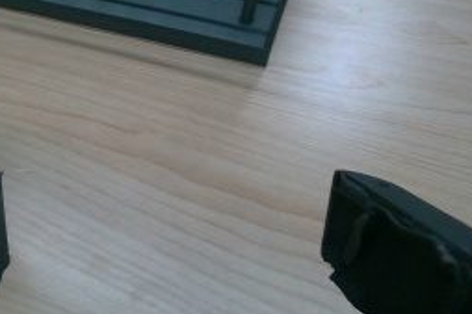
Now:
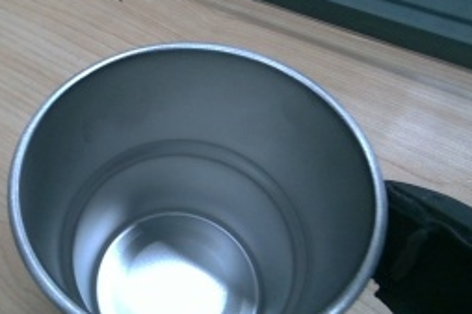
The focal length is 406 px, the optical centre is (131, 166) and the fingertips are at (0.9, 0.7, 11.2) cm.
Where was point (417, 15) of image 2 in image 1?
[145, 13]
